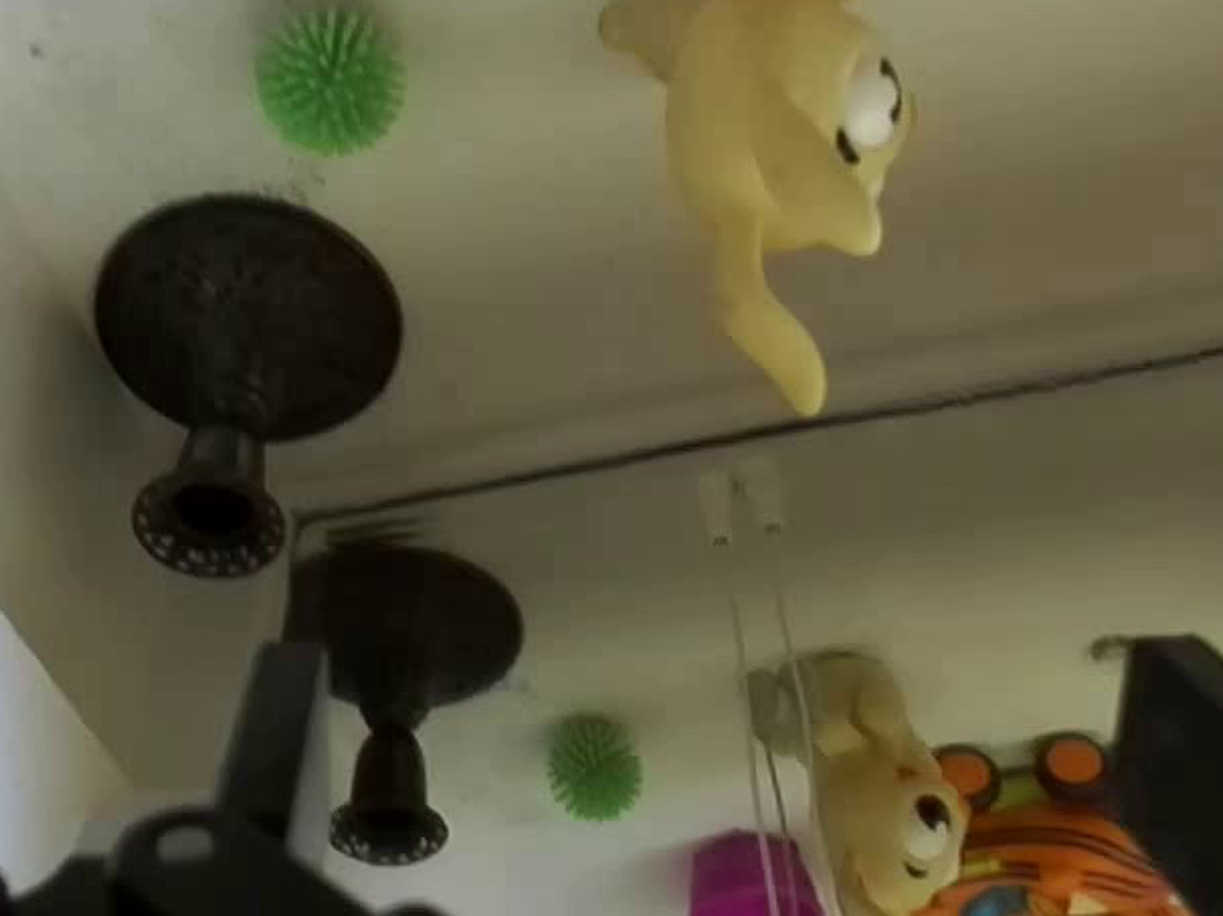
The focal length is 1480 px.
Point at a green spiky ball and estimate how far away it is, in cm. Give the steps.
Location: (328, 59)
Opposite edges: (257, 81), (401, 81)
Size in pixels = 401 - 257 = 144 px
True size: about 3.5 cm
Depth = focal length * true size / size in pixels = 1480 * 3.5 / 144 = 36.0 cm
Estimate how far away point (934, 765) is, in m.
0.532
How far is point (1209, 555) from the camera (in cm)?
50.7
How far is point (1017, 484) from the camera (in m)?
0.486
